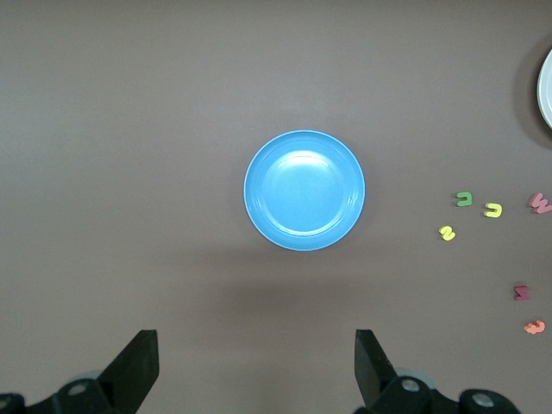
Current distance from fingertips to the blue plate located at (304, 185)? 41.6 cm
